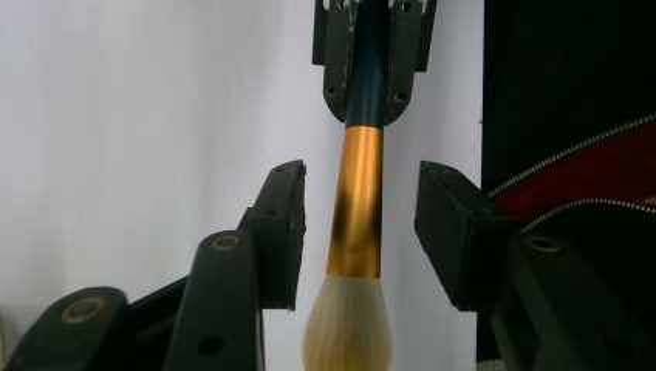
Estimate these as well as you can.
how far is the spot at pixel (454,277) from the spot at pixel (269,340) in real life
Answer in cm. 18.0
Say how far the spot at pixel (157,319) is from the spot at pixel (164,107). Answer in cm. 17.6
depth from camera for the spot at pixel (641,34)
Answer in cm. 21.1
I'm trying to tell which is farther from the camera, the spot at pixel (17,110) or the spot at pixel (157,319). spot at pixel (17,110)
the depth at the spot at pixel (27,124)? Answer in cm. 20.1
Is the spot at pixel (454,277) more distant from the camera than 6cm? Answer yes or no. Yes.
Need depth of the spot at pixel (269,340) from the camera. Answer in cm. 22.5
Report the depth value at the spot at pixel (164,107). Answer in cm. 21.0
